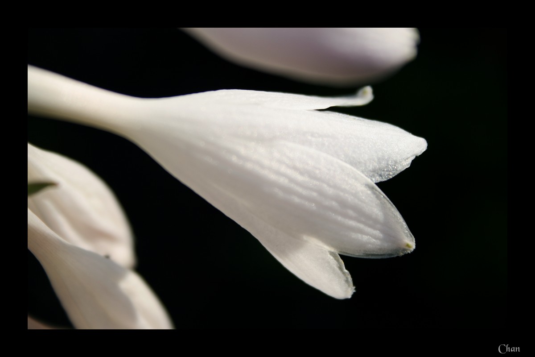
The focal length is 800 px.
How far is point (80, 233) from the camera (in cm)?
10.5
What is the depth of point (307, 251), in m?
0.086
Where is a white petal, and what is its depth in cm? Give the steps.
Pixel: (279, 124)
Opposite edges: (138, 109), (425, 145)
Span in the image = sqrt((425 - 138)^2 + (145 - 109)^2) = 289 px
True span: about 3.1 cm
Distance from the camera = focal length * true span / span in the image = 800 * 3.1 / 289 = 8.6 cm
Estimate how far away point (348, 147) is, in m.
0.085
